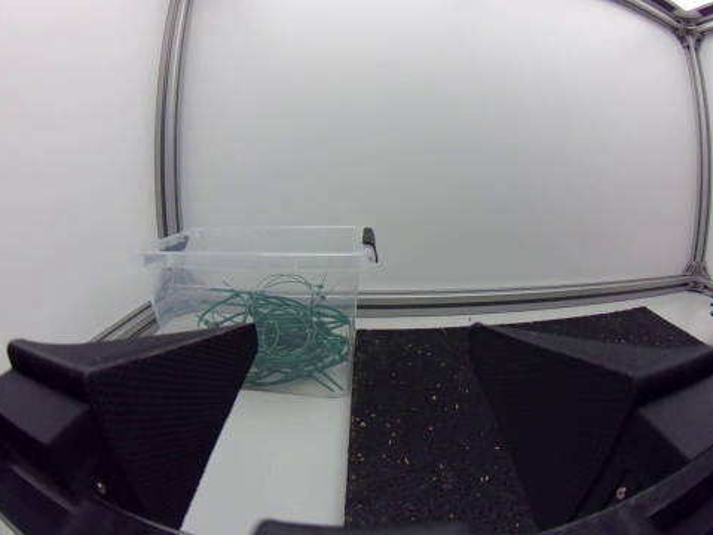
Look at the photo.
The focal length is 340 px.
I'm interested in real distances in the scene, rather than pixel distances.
the point at (428, 109) to the point at (103, 400) dist: 62.2 cm
measured distance the point at (479, 214) to the point at (425, 130): 18.8 cm
true distance the point at (435, 358) to the point at (82, 299): 51.7 cm
more distant: the point at (103, 400) or the point at (428, 109): The point at (428, 109)
the point at (425, 130) vs the point at (435, 358) farther: The point at (425, 130)
the point at (606, 46) depth (from camera): 48.6 cm
